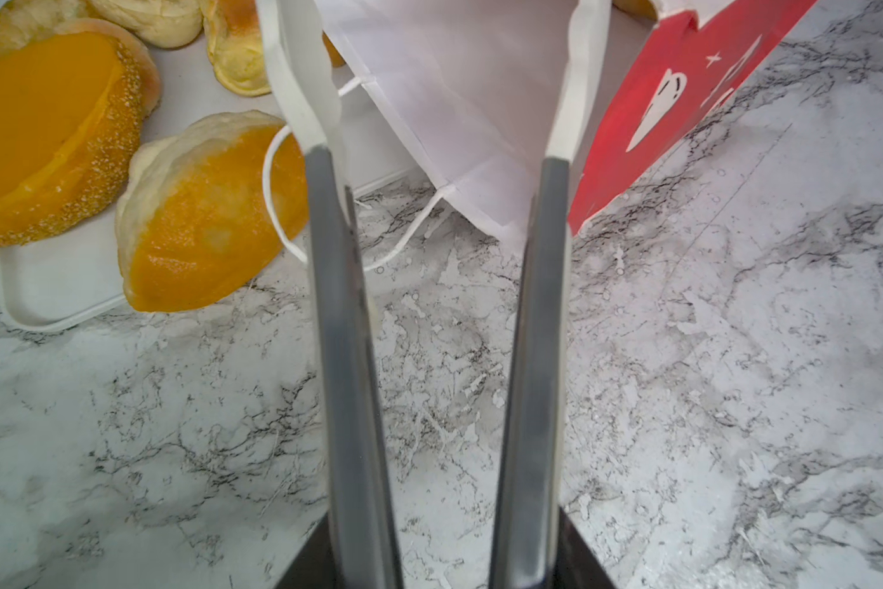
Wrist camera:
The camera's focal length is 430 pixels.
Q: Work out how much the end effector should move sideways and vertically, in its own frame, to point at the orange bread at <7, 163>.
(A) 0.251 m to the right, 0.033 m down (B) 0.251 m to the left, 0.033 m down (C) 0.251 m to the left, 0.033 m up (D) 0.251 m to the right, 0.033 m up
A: C
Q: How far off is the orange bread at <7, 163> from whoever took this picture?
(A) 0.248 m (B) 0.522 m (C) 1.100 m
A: A
